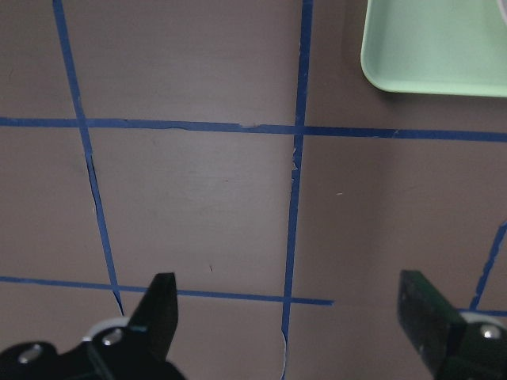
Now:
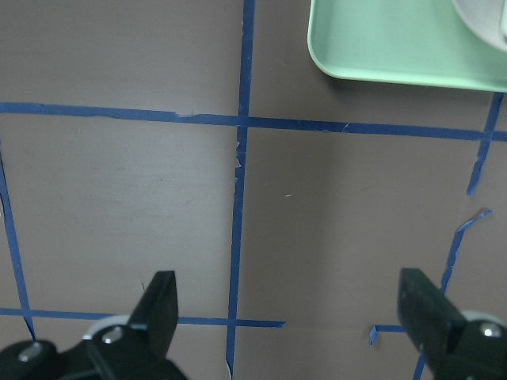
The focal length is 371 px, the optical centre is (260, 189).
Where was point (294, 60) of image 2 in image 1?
[347, 75]
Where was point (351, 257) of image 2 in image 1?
[396, 248]
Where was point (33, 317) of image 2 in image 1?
[120, 291]
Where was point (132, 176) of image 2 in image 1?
[202, 178]
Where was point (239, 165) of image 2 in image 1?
[295, 168]
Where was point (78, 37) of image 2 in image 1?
[155, 62]
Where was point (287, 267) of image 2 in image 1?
[337, 255]
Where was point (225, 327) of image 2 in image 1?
[281, 303]
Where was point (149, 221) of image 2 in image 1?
[216, 215]
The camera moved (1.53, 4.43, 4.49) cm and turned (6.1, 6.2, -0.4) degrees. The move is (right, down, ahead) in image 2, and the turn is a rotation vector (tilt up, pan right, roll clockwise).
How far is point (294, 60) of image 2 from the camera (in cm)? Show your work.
Same point in image 1: (347, 75)
Lens distortion: small
Corrected for the turn = (347, 75) rotated by (-6.1, -6.2, 0.4) degrees = (304, 119)
Parallax in y = 119 - 60 = 59 px
Pixels from centre = 119 - 189 = -70 px
Depth = (focal length * move down - pixels from centre * move ahead) / parallax = (371 * 4.43 - (-70) * 4.49) / 59 = (1643.53 - (-314.3)) / 59 = 1957.83 / 59 = 33.2 cm
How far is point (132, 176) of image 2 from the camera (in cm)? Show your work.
Same point in image 1: (202, 178)
Lens distortion: small
Corrected for the turn = (202, 178) rotated by (-6.1, -6.2, 0.4) degrees = (160, 217)
Parallax in y = 217 - 176 = 41 px
Pixels from centre = 217 - 189 = 28 px
Depth = (focal length * move down - pixels from centre * move ahead) / parallax = (371 * 4.43 - 28 * 4.49) / 41 = (1643.53 - 125.72) / 41 = 1517.81 / 41 = 37.0 cm
